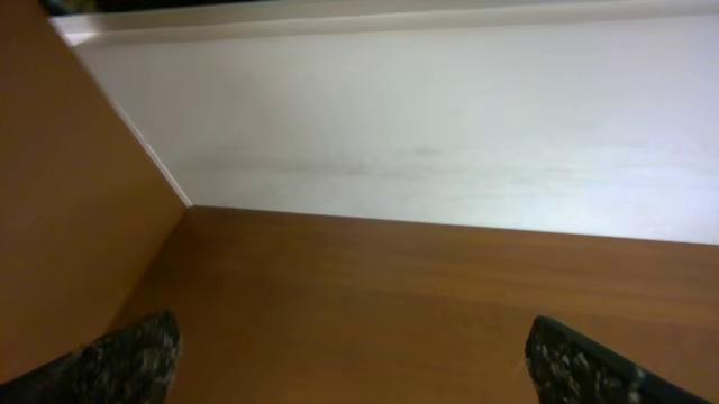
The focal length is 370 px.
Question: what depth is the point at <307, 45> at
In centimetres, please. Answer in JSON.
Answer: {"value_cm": 47.9}

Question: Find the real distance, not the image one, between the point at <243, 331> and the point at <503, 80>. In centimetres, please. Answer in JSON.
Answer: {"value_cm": 53.6}

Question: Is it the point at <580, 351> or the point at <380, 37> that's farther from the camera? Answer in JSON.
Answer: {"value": "point at <380, 37>"}

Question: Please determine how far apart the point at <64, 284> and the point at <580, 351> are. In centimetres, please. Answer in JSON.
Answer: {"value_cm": 68.6}

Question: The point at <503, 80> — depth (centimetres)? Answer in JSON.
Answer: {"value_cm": 45.7}

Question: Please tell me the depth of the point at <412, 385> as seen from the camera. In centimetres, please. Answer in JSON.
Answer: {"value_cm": 50.0}

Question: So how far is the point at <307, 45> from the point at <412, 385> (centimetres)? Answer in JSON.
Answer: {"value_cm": 48.1}

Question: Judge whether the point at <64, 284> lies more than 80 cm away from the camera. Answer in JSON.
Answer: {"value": false}

